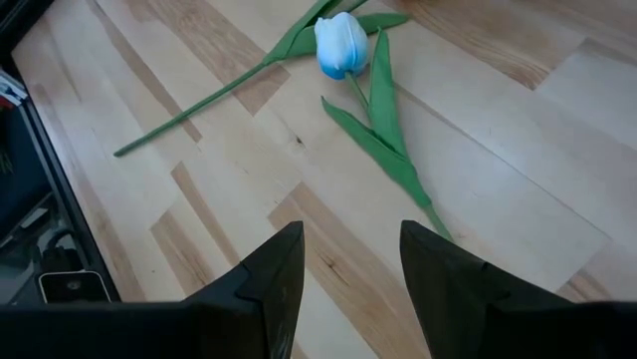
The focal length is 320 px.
is the white tulip seen at (341,45) closer than 28 cm to the camera
True or false? Answer: true
Is the separation between pixel (483,73) and the camera under 13 cm? True or false? Answer: false
Depth-wise, which is further back, pixel (167,292) or pixel (354,193)? Answer: pixel (167,292)
Work out how far the white tulip seen at (341,45) is from pixel (247,241). Give it in centimetres. Round it. Answer: 15 cm
